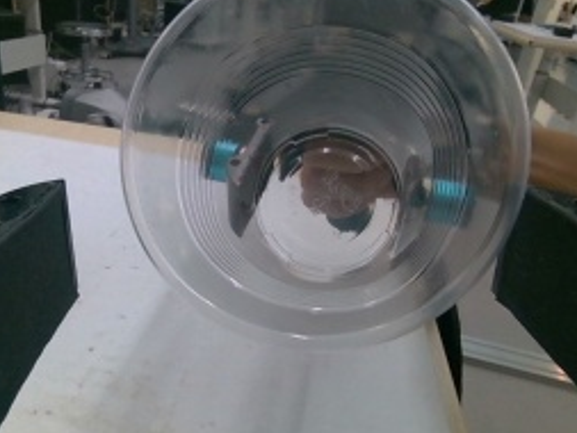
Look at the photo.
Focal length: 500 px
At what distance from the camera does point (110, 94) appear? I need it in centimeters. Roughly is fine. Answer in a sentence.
From where the picture was taken, point (110, 94) is about 228 cm away.
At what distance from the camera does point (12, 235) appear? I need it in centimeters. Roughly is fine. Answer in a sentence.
From where the picture was taken, point (12, 235) is about 7 cm away.
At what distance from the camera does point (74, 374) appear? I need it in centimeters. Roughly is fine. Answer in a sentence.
From where the picture was taken, point (74, 374) is about 26 cm away.
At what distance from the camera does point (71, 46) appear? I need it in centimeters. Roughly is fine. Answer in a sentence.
From where the picture was taken, point (71, 46) is about 276 cm away.
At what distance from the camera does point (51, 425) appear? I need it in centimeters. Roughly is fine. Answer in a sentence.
From where the picture was taken, point (51, 425) is about 23 cm away.
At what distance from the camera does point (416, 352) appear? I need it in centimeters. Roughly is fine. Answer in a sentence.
From where the picture was taken, point (416, 352) is about 32 cm away.
